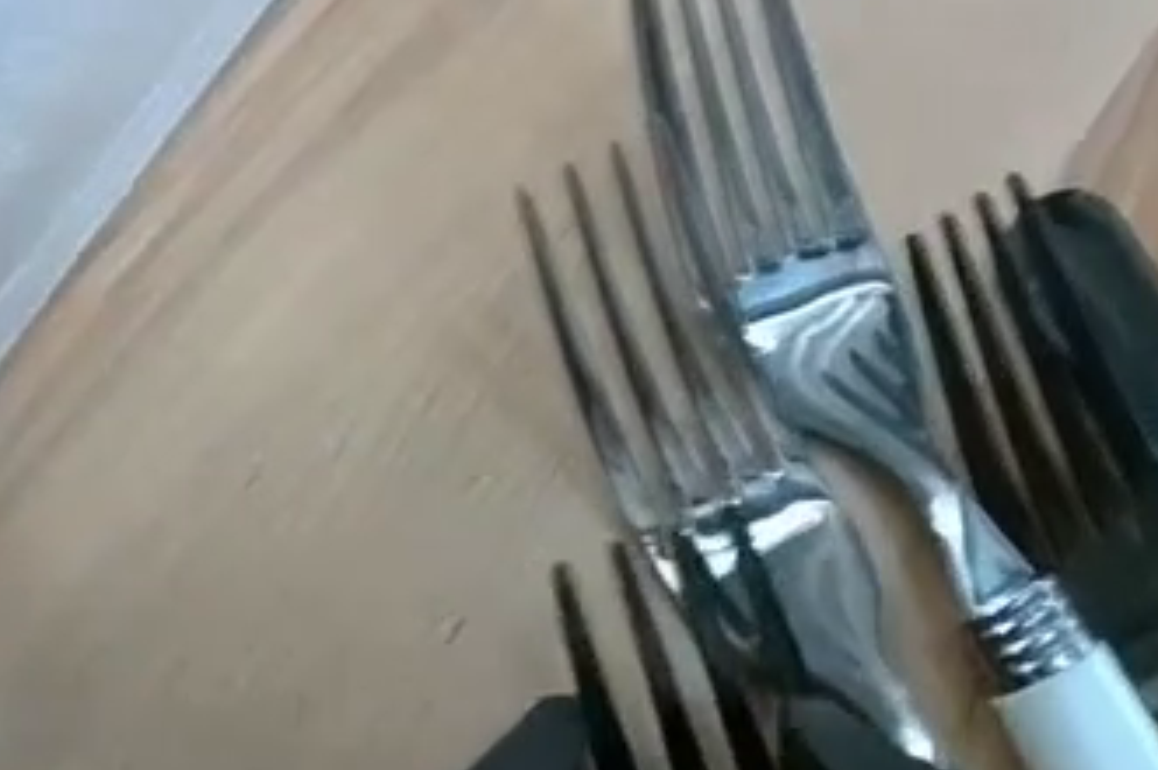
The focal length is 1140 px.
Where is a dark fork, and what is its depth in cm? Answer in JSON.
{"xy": [1082, 498], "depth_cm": 11.9}
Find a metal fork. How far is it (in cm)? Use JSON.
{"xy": [708, 460], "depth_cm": 11.5}
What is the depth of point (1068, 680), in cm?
11.1
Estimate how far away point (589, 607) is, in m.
0.112
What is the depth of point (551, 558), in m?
0.113
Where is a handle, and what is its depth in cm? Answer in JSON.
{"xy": [1096, 754], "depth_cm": 10.9}
